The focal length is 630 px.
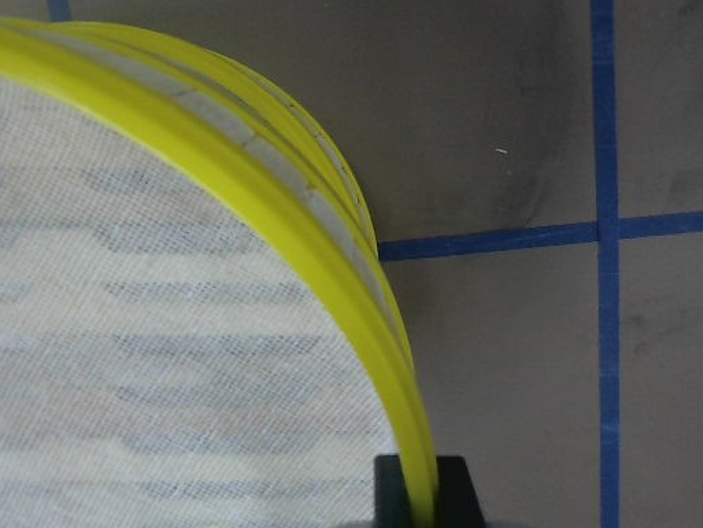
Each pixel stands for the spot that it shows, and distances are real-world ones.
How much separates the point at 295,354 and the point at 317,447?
27 millimetres

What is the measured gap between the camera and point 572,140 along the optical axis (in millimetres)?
299

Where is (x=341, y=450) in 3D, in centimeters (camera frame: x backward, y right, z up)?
(-16.5, -0.2, -4.8)

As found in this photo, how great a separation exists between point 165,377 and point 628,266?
240 millimetres

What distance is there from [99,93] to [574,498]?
328mm

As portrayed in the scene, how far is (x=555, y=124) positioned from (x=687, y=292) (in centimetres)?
10.9

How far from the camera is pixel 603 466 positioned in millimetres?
340

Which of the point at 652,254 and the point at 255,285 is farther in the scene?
the point at 652,254

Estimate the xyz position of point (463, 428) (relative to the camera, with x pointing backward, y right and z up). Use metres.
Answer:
(-0.341, 0.061, -0.089)

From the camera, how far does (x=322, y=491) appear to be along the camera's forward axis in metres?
0.169

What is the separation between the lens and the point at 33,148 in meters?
0.143

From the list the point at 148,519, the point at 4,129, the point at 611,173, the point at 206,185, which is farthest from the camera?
the point at 611,173

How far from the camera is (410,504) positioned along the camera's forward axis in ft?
0.440

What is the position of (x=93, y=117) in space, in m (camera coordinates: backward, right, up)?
(-0.113, -0.045, 0.026)

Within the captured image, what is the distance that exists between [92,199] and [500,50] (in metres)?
0.212

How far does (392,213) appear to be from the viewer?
1.035 feet

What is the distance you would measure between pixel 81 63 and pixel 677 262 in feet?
0.948

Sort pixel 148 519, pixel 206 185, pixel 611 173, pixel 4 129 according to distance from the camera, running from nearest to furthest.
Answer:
1. pixel 206 185
2. pixel 4 129
3. pixel 148 519
4. pixel 611 173

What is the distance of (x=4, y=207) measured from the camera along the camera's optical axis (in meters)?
0.150

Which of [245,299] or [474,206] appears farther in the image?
[474,206]

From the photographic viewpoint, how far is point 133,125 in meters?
0.112

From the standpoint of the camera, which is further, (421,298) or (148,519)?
(421,298)

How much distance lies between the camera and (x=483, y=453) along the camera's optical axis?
0.343 m
